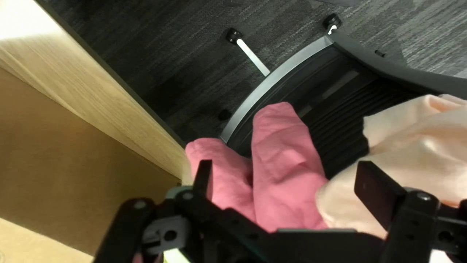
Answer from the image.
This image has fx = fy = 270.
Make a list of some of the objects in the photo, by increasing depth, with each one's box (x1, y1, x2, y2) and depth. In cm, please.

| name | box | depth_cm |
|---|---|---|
| peach cloth | [316, 95, 467, 238] | 18.5 |
| pink cloth | [186, 103, 327, 232] | 26.5 |
| black office chair | [220, 14, 467, 178] | 61.8 |

